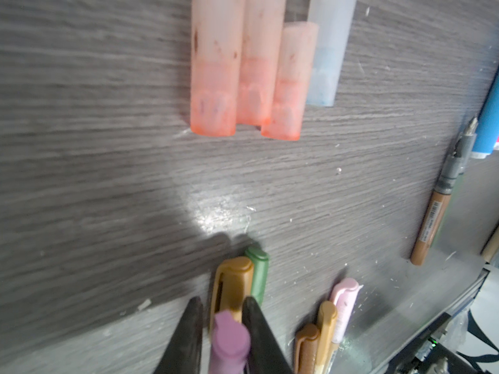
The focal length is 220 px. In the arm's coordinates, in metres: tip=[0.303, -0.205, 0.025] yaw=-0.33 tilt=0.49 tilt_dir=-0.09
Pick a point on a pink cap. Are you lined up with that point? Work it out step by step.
Pink cap: pixel (231, 336)
Spot straight below the gripper: (205, 290)
Offset right in the picture ~ -0.005 m (measured parallel to the ground, though from here the point appears right of the landing spot)
Offset up in the picture ~ 0.011 m (measured parallel to the ground, though from here the point appears below the landing spot)
Picture right, in the arm's axes = (cos(yaw), sin(yaw)) = (cos(-0.33), sin(-0.33)) = (0.946, -0.324)
Picture up, in the arm's axes = (-sin(yaw), cos(yaw)) = (0.324, 0.946)
Move = offset right * picture right + offset up * picture up = -0.005 * (0.946, -0.324) + 0.011 * (0.324, 0.946) = (-0.001, 0.012) m
New position = tip + move = (0.303, -0.205) + (-0.001, 0.012) = (0.302, -0.193) m
Length of the move = sqrt((-0.001)**2 + 0.012**2) = 0.012 m
Lined up (within 0.02 m)? 0.012 < 0.02, so yes
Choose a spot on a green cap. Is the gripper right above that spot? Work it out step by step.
Green cap: pixel (257, 255)
Spot straight below the gripper: (205, 290)
Offset right in the picture ~ 0.024 m
Offset up in the picture ~ 0.016 m
Picture right, in the arm's axes = (cos(yaw), sin(yaw)) = (cos(-0.33), sin(-0.33)) = (0.946, -0.324)
Picture up, in the arm's axes = (-sin(yaw), cos(yaw)) = (0.324, 0.946)
Move = offset right * picture right + offset up * picture up = 0.024 * (0.946, -0.324) + 0.016 * (0.324, 0.946) = (0.028, 0.007) m
New position = tip + move = (0.303, -0.205) + (0.028, 0.007) = (0.331, -0.198) m
Length of the move = sqrt(0.028**2 + 0.007**2) = 0.029 m
Lined up (within 0.02 m)? 0.029 >= 0.02, so no
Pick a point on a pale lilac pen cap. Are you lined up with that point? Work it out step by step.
Pale lilac pen cap: pixel (346, 289)
Spot straight below the gripper: (205, 290)
Offset right in the picture ~ 0.111 m
Offset up in the picture ~ -0.044 m
Picture right, in the arm's axes = (cos(yaw), sin(yaw)) = (cos(-0.33), sin(-0.33)) = (0.946, -0.324)
Picture up, in the arm's axes = (-sin(yaw), cos(yaw)) = (0.324, 0.946)
Move = offset right * picture right + offset up * picture up = 0.111 * (0.946, -0.324) + (-0.044) * (0.324, 0.946) = (0.091, -0.078) m
New position = tip + move = (0.303, -0.205) + (0.091, -0.078) = (0.394, -0.283) m
Length of the move = sqrt(0.091**2 + (-0.078)**2) = 0.120 m
Lined up (within 0.02 m)? 0.120 >= 0.02, so no
